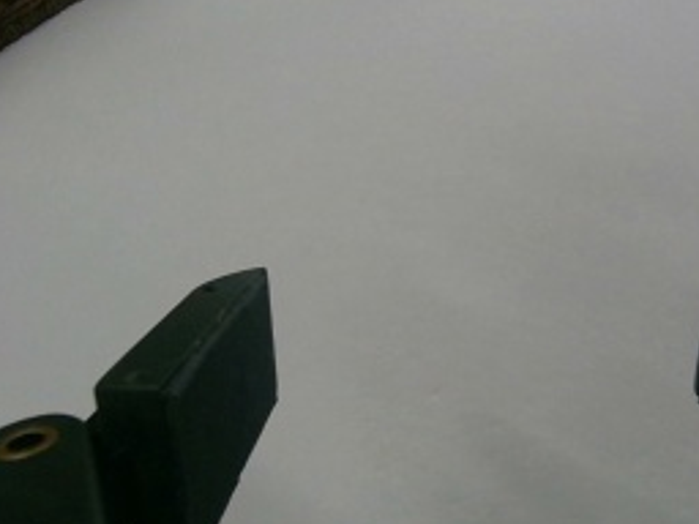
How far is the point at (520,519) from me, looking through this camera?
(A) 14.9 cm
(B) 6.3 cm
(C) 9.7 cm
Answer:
(A) 14.9 cm
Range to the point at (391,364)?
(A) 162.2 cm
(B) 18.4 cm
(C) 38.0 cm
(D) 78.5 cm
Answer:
(B) 18.4 cm
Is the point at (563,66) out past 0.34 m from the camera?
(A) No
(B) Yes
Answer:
(A) No
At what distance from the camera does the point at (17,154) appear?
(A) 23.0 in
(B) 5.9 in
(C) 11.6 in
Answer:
(C) 11.6 in
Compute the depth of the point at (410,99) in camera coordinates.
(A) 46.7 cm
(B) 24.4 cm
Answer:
(B) 24.4 cm
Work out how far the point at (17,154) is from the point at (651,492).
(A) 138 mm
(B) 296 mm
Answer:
(B) 296 mm
